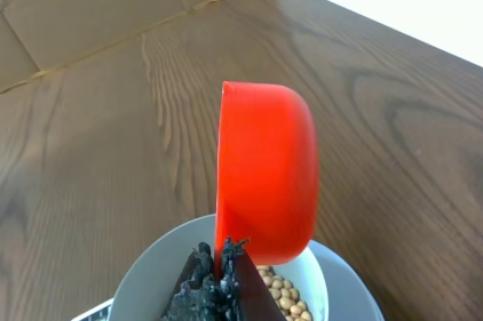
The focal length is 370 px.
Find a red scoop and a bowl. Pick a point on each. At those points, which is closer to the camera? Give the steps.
Red scoop: pixel (268, 143), depth ≈ 10.8 cm
Bowl: pixel (145, 286), depth ≈ 23.0 cm
Comparison: 10.8 < 23.0
Closer to the camera: red scoop
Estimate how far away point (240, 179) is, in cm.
10.5
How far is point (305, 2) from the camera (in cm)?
69.2
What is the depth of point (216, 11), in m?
0.823
